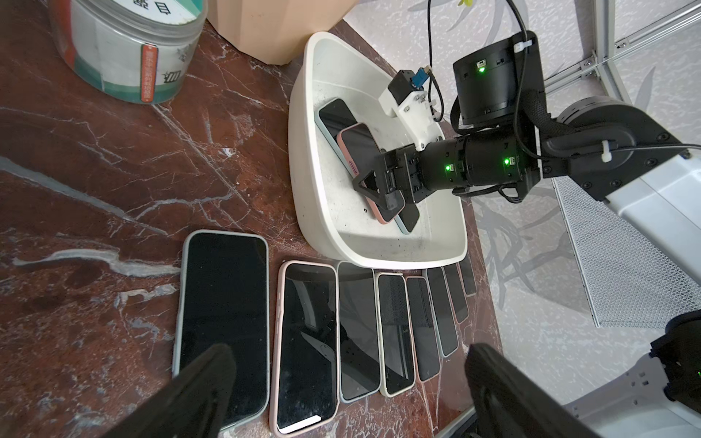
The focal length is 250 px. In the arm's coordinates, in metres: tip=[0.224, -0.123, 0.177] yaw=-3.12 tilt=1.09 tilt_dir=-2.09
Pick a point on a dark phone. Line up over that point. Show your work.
Dark phone: pixel (417, 286)
Where the gripper would land: (210, 341)
Gap right in the picture ≈ 0.320 m
Gap up in the picture ≈ 0.071 m
Picture right, in the arm's axes = (cos(yaw), sin(yaw)) = (cos(-3.12), sin(-3.12)) = (-1.000, -0.022)
Picture up, in the arm's axes = (-sin(yaw), cos(yaw)) = (0.022, -1.000)
Move = gap right × picture right + gap up × picture up = 0.320 × (-1.000, -0.022) + 0.071 × (0.022, -1.000) = (-0.318, -0.078) m
New position = tip + move = (0.224, -0.123) + (-0.318, -0.078) = (-0.094, -0.201) m
Length of the move = √((-0.318)² + (-0.078)²) = 0.327 m
Lined up before the move (within 0.02 m)? 0.327 ≥ 0.02, so no
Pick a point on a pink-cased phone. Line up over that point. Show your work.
Pink-cased phone: pixel (283, 268)
Where the gripper would land: (210, 341)
Gap right in the picture ≈ 0.057 m
Gap up in the picture ≈ 0.065 m
Picture right, in the arm's axes = (cos(yaw), sin(yaw)) = (cos(-3.12), sin(-3.12)) = (-1.000, -0.022)
Picture up, in the arm's axes = (-sin(yaw), cos(yaw)) = (0.022, -1.000)
Move = gap right × picture right + gap up × picture up = 0.057 × (-1.000, -0.022) + 0.065 × (0.022, -1.000) = (-0.056, -0.066) m
New position = tip + move = (0.224, -0.123) + (-0.056, -0.066) = (0.168, -0.189) m
Length of the move = √((-0.056)² + (-0.066)²) = 0.087 m
Lined up before the move (within 0.02 m)? 0.087 ≥ 0.02, so no
